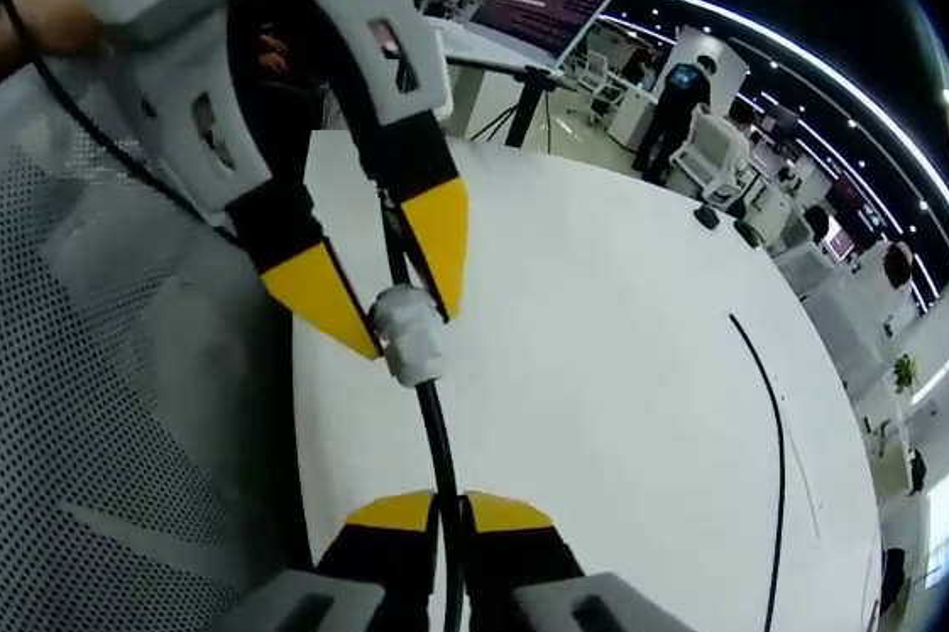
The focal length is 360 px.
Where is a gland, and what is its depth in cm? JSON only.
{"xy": [416, 355], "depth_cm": 10.7}
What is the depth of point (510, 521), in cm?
8.7
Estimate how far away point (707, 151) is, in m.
1.893
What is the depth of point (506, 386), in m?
0.252
